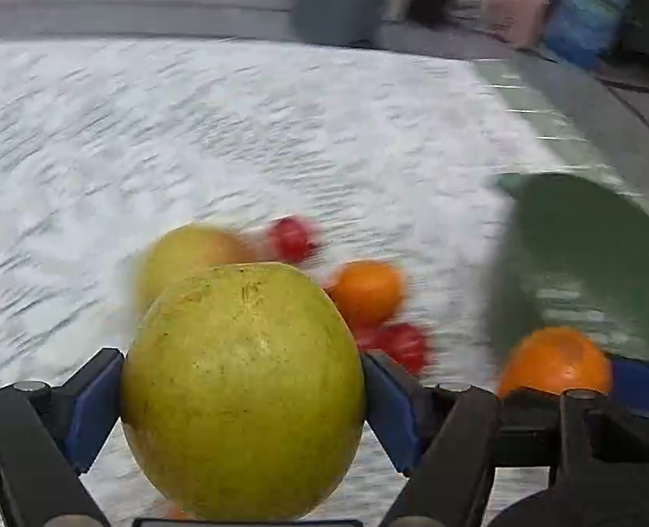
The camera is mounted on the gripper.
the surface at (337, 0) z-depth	148 centimetres
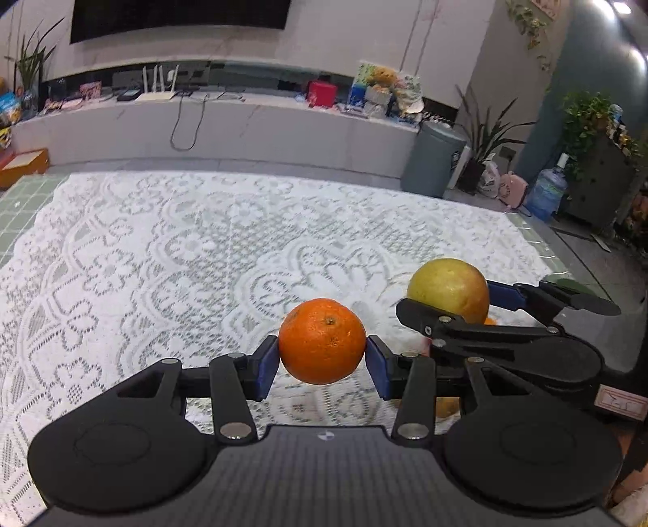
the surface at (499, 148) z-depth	195 centimetres
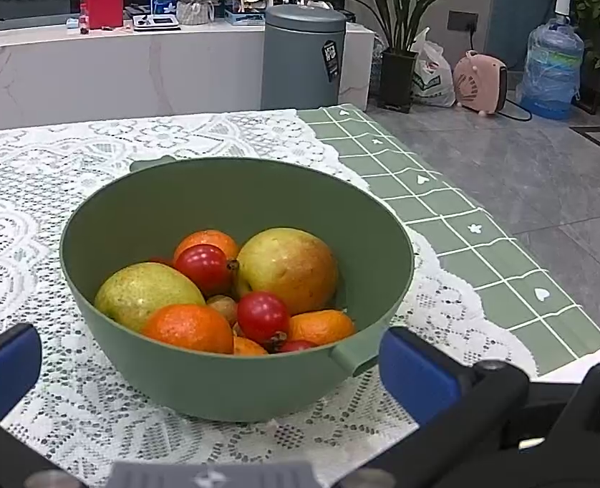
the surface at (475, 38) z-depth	228 centimetres
